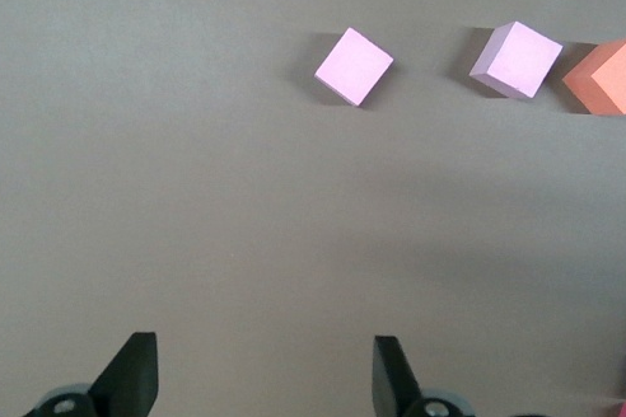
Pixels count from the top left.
Measure the width of the pink block near (355,65) from the image.
=> 2.3in
Where along the depth axis is the purple block near (515,59), counting from the camera?
=> 21.0in
Find the real distance, not the image one, between the orange block near (617,74) and the pink block near (355,65).
=> 11.3in
